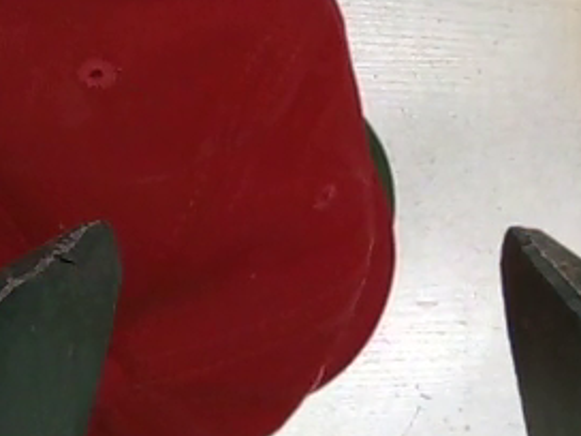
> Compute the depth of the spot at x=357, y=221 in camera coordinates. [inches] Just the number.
9.8
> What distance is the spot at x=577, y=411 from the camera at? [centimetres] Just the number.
10.3
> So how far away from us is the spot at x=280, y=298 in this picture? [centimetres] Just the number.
23.2
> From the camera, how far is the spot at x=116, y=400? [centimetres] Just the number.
22.2
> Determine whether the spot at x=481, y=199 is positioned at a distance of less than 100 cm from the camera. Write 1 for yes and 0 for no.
1
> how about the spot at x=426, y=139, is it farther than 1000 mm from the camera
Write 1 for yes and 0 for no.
0
